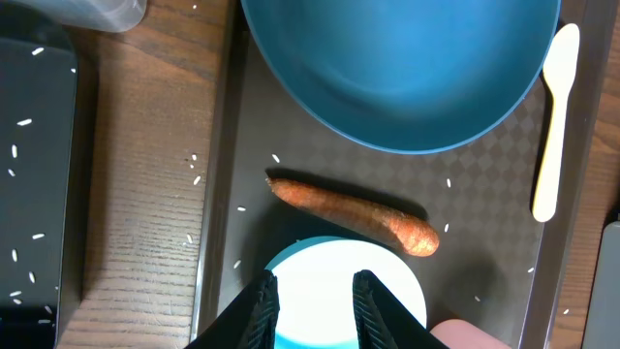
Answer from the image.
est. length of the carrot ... 0.13 m.
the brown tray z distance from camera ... 0.27 m.
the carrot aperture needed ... 0.02 m.
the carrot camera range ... 0.22 m.
